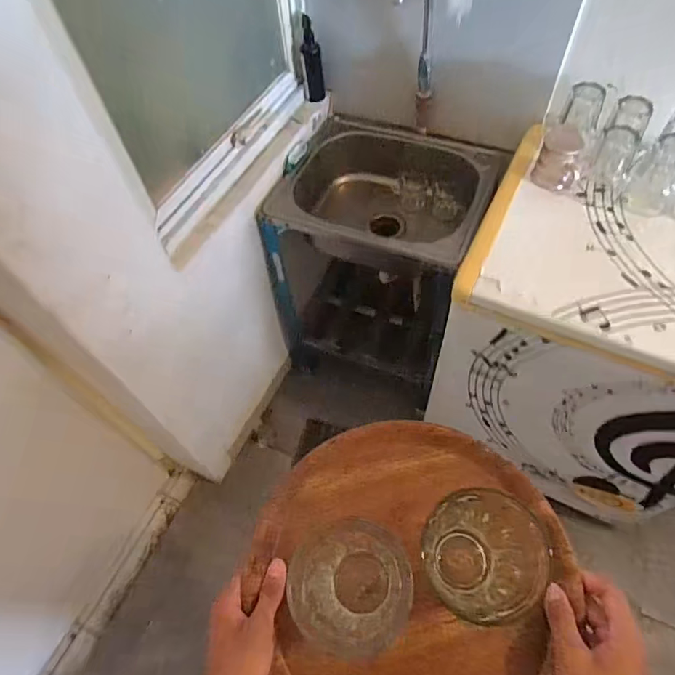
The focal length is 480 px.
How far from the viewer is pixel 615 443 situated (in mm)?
1049

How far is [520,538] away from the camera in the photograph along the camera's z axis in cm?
43.3

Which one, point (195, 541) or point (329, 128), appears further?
point (195, 541)

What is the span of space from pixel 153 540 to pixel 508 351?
3.949 feet

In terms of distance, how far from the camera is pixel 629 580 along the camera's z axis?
130.8cm

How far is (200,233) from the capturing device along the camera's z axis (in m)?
1.02

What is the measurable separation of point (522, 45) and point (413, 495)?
104.0 centimetres

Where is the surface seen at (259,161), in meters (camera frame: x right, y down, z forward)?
(-0.186, -0.418, 1.141)

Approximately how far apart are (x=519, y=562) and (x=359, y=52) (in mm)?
1161

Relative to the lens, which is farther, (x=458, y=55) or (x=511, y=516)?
(x=458, y=55)

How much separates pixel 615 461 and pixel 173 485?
1.26 metres

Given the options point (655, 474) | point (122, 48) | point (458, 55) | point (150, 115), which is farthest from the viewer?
point (458, 55)

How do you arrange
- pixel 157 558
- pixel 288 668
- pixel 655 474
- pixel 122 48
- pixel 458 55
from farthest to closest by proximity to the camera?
pixel 157 558, pixel 458 55, pixel 655 474, pixel 122 48, pixel 288 668

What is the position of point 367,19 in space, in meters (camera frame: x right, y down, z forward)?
(0.069, -0.737, 1.116)

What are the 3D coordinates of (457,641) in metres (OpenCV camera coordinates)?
(0.105, 0.267, 0.414)

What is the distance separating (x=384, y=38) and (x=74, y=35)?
2.346 ft

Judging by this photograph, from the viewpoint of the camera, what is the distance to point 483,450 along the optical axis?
1.543ft

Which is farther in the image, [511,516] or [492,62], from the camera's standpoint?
[492,62]

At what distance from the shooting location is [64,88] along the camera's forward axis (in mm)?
648

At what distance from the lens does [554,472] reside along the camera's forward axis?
1.21 meters

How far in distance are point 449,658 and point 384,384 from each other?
1.28m

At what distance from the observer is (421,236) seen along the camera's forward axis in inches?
50.72

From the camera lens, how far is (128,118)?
32.56 inches
